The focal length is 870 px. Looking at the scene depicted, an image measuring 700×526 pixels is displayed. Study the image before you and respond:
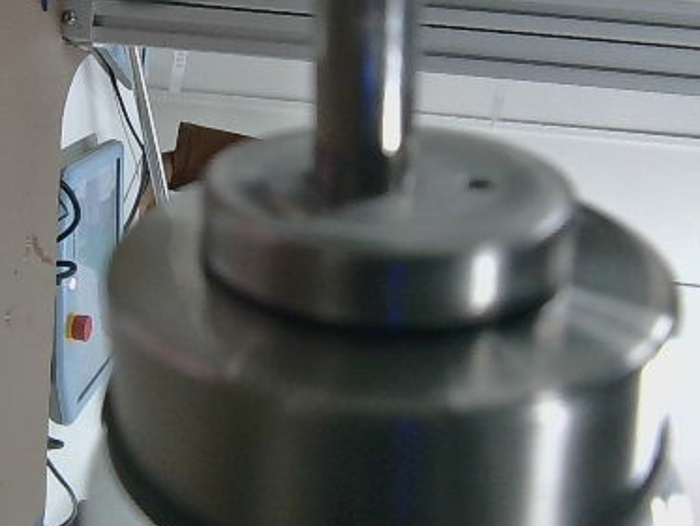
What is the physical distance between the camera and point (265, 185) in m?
0.175

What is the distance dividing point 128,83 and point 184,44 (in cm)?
56.7

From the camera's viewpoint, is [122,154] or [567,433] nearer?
[567,433]

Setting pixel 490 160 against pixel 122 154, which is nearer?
pixel 490 160

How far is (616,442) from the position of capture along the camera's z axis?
0.204m

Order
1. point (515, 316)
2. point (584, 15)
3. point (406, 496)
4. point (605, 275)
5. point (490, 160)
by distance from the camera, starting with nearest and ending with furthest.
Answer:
point (406, 496) → point (515, 316) → point (490, 160) → point (605, 275) → point (584, 15)

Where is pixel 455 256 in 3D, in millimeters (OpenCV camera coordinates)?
(19, -1, 158)

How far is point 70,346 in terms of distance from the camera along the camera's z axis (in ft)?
3.103

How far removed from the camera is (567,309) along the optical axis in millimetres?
195

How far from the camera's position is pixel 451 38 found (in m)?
0.583

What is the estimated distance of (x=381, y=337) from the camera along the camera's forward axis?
15.9 cm

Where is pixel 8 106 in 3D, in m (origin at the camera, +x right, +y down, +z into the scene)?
(-0.212, -0.097, 0.520)

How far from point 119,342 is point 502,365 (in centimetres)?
7.3

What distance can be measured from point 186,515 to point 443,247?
0.070 m

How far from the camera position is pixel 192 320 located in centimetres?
16.4

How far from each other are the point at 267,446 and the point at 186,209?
8.1cm

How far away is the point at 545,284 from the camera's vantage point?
17.8cm

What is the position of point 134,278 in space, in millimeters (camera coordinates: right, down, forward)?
(-46, 3, 182)

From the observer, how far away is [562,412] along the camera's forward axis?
6.38 inches

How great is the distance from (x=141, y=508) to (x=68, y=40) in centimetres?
49.3

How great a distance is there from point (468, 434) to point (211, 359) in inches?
1.81

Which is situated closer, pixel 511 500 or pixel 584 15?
pixel 511 500

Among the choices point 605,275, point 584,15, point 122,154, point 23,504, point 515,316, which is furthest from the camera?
point 122,154
